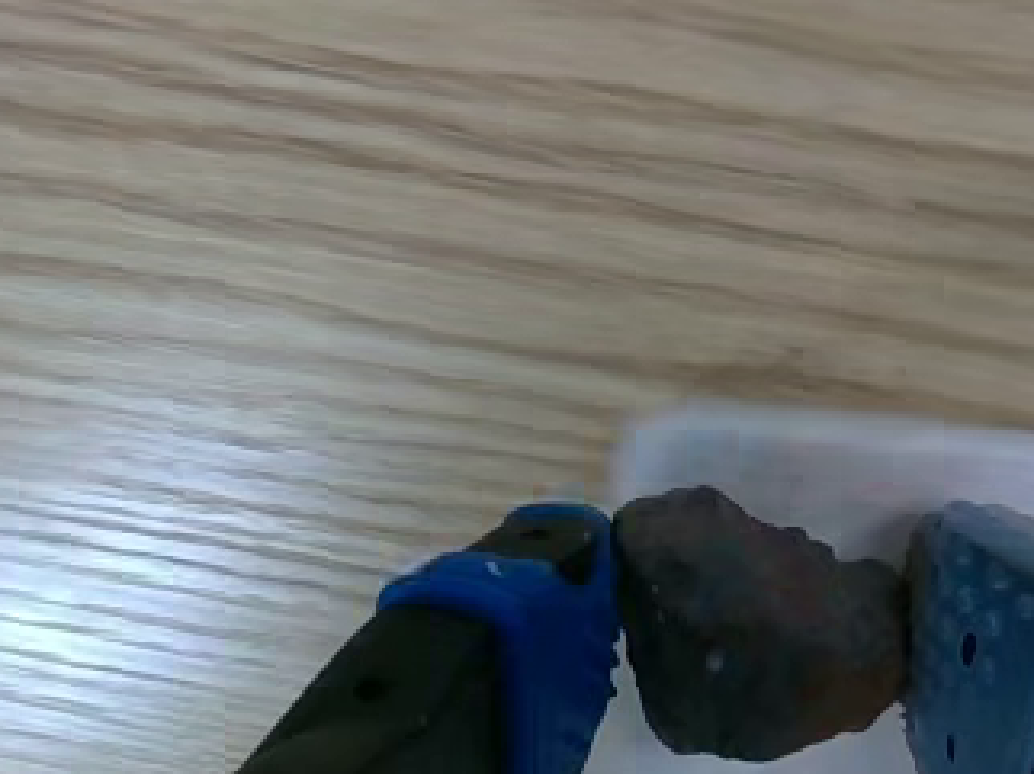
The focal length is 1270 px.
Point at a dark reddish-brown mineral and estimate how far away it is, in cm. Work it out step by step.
Pixel: (769, 643)
Endpoints: (624, 624), (903, 624)
Size in pixels = 903 - 624 = 279 px
Physical size ≈ 2.9 cm
Depth = focal length * physical size / size in pixels = 1270 * 2.9 / 279 = 13.2 cm
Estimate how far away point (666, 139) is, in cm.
12.1
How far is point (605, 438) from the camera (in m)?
0.133
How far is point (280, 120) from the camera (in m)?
0.129
